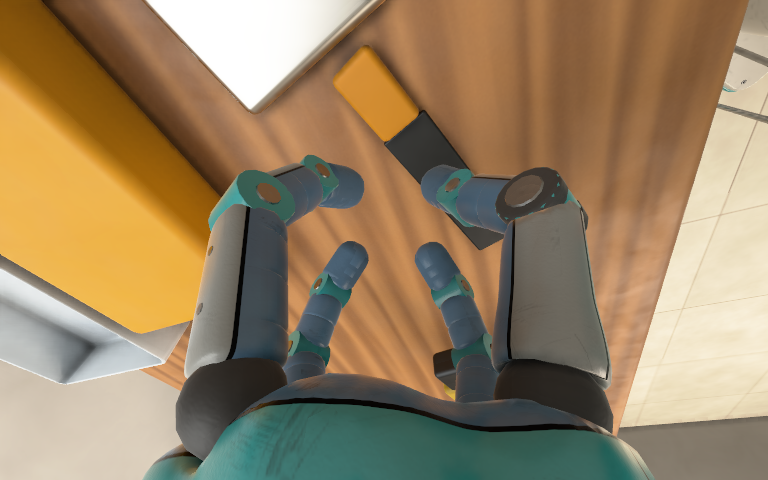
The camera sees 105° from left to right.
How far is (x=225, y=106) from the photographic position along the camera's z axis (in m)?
0.193

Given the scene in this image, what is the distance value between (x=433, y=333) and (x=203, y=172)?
0.949ft

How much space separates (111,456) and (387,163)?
155.8cm

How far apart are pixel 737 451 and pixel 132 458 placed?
12.281 feet

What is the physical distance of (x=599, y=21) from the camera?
0.515ft

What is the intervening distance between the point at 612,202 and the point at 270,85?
0.844ft

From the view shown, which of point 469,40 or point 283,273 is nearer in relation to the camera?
point 283,273

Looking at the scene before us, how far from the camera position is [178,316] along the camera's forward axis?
0.256 meters

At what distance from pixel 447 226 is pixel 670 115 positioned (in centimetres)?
15.7

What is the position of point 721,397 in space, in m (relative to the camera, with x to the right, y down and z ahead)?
(2.337, 1.091, 2.047)

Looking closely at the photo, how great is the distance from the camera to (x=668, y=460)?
224.6 cm

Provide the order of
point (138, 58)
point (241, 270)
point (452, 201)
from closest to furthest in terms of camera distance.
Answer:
point (241, 270) < point (452, 201) < point (138, 58)

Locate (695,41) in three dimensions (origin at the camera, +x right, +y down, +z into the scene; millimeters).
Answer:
(170, -108, 161)

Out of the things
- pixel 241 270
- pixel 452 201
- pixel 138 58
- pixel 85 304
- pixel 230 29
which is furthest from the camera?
pixel 85 304

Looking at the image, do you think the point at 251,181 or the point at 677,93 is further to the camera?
the point at 677,93

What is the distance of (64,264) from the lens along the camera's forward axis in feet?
0.711

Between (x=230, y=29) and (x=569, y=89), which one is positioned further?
(x=569, y=89)

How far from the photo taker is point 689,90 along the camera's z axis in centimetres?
17.7

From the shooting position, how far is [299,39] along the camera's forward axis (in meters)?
0.157

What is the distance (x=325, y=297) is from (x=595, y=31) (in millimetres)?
198

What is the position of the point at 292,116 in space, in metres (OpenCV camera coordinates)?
(-0.060, -0.082, 0.195)

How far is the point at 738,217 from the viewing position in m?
1.082

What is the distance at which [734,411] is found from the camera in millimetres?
2190
